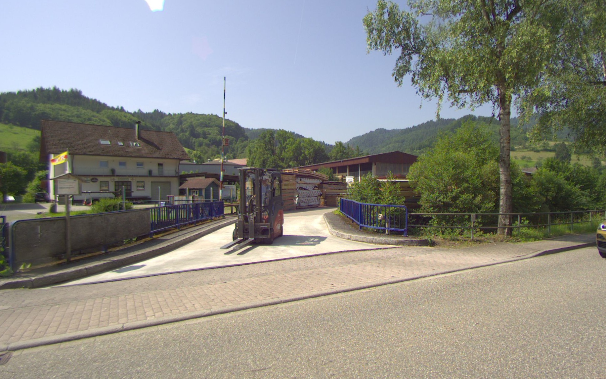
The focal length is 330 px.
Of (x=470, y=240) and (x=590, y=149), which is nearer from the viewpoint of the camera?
(x=470, y=240)

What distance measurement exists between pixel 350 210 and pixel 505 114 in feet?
21.0

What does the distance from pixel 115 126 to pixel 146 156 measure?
794 centimetres

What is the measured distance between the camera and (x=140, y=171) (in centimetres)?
4874

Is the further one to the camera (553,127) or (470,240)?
(553,127)

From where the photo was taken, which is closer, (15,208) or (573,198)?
(15,208)

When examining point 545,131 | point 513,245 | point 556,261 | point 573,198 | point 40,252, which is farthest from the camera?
point 573,198

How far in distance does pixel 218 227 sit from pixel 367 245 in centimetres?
655

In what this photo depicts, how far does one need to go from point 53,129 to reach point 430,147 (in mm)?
47893

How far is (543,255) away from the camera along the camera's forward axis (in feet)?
26.8

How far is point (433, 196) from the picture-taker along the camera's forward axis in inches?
990

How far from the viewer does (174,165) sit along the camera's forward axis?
2045 inches

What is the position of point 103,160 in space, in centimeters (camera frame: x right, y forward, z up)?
(-2778, 4594, 390)

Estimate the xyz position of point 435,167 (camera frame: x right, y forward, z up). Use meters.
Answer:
(9.51, 23.18, 1.49)

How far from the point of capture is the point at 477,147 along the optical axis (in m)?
25.0

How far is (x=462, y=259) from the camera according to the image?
7.46m

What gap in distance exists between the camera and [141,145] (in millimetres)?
49603

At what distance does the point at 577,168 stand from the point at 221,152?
188 ft

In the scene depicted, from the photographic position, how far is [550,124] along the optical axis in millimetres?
17555

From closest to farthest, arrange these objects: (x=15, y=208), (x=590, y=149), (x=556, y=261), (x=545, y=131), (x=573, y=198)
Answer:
(x=556, y=261) → (x=590, y=149) → (x=545, y=131) → (x=15, y=208) → (x=573, y=198)

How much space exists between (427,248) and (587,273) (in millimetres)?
3334

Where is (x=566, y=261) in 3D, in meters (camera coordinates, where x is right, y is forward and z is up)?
(6.01, 7.31, -1.58)

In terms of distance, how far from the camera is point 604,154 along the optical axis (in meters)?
16.9
